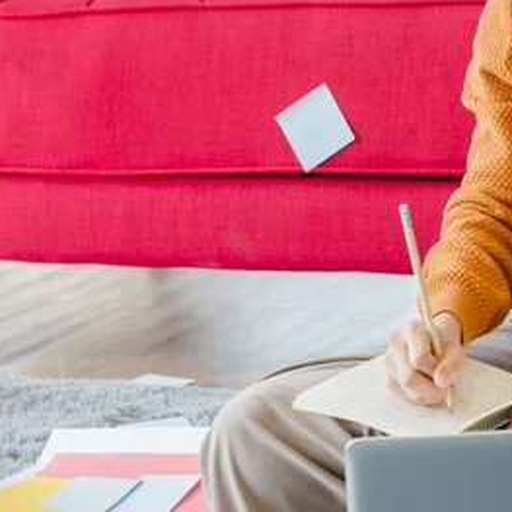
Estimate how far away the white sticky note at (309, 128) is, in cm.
218.8
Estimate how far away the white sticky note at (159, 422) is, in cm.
205.1
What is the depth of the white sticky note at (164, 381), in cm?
231.1
